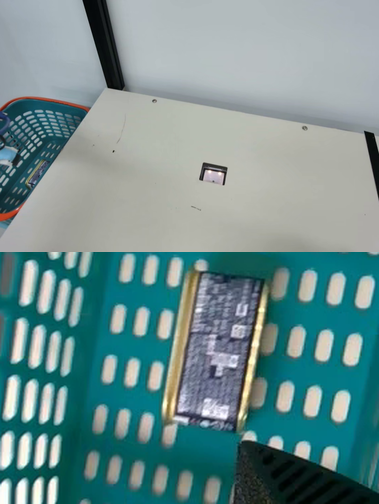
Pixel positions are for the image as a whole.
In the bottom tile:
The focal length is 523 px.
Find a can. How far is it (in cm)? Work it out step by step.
Location: (221, 351)
Endpoints: (201, 425), (229, 274)
Apparent size = √((229 - 201)² + (425 - 274)²) = 154 px
True size ≈ 9.2 cm
Depth = focal length · true size / apparent size = 523 · 9.2 / 154 = 31.2 cm
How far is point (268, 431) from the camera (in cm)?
36.0
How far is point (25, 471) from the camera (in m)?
0.341
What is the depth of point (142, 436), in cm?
38.4
